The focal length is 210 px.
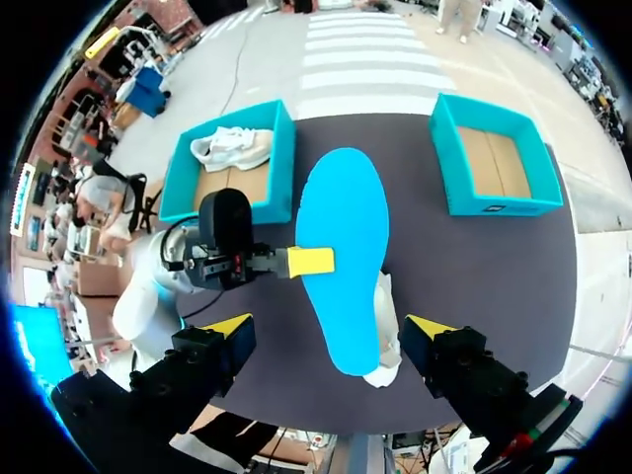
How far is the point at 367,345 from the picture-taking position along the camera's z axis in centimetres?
20.7

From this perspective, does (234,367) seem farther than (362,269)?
No

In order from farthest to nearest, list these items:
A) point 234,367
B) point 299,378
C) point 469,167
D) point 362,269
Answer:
point 299,378 → point 469,167 → point 362,269 → point 234,367

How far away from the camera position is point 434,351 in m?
0.072

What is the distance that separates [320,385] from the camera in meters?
0.460

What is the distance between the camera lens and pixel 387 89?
1404 millimetres

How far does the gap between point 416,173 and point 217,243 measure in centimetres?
49.3

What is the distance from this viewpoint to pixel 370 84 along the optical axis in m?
1.431

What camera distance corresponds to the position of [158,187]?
1.649 metres

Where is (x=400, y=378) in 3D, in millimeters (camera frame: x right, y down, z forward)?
(183, 351, 432)

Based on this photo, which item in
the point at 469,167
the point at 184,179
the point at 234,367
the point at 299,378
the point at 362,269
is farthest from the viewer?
the point at 184,179

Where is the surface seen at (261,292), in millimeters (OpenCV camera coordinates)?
(-179, 130, 514)

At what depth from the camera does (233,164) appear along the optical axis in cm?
54.3

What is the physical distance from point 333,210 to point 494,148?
651 mm

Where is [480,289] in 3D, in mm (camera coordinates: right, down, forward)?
(393, 122, 429)

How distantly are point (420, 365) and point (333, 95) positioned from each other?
1905 mm

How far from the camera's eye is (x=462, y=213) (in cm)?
44.8

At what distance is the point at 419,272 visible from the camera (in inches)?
18.22

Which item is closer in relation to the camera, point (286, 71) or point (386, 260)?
point (386, 260)

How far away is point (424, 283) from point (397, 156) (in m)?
0.338

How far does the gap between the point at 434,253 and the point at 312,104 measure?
1.605 m

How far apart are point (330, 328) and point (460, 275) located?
40.4cm

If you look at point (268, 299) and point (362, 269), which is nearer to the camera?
point (362, 269)
